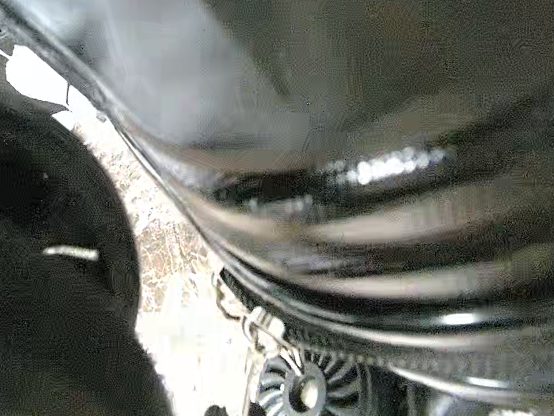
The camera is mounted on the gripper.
* **lens-to-spot at pixel column 197, row 284 distance:** 24.7 centimetres
* **the spot at pixel column 153, row 342 depth:** 24.9 centimetres
* **the spot at pixel column 181, row 250 observed depth:** 27.0 centimetres
* **far object the spot at pixel column 161, row 306 vs the spot at pixel column 202, row 358:** the spot at pixel column 161, row 306
* **the spot at pixel column 160, row 292 or the spot at pixel column 197, row 347 in front:** the spot at pixel column 197, row 347
